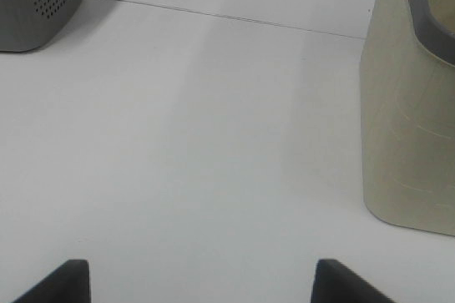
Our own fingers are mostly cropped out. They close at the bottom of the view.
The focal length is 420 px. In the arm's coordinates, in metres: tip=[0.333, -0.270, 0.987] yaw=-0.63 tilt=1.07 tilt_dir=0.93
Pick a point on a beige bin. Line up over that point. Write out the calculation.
Beige bin: pixel (417, 137)
Going straight down, the gripper lands: below the image
Offset right in the image ~ 0.178 m
Offset up in the image ~ 0.187 m
Image right, in the arm's axes = (cos(yaw), sin(yaw)) = (cos(-0.63), sin(-0.63)) = (0.808, -0.589)
Image up, in the arm's axes = (-sin(yaw), cos(yaw)) = (0.589, 0.808)
Move = offset right * image right + offset up * image up = 0.178 * (0.808, -0.589) + 0.187 * (0.589, 0.808) = (0.254, 0.046) m
Goal = tip + move = (0.333, -0.270) + (0.254, 0.046) = (0.587, -0.224) m
Length of the move = sqrt(0.254**2 + 0.046**2) = 0.258 m
Lined up already (within 0.02 m)? 0.258 >= 0.02, so no
